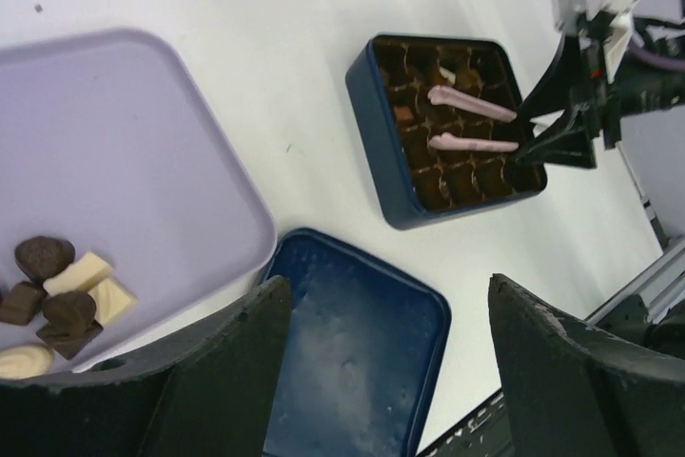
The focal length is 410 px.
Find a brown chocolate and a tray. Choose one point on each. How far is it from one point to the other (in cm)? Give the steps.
Brown chocolate: pixel (68, 308), depth ≈ 25.6 cm
Tray: pixel (113, 173), depth ≈ 30.7 cm
Difference in the image plane ≈ 9.2 cm
Depth difference = 30.7 − 25.6 = 5.1 cm
Total distance = √(difference in the image plane² + depth difference²) = √(9.2² + 5.1²) = 10.5 cm
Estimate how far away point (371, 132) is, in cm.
40.0
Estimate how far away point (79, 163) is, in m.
0.298
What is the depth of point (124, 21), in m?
0.337
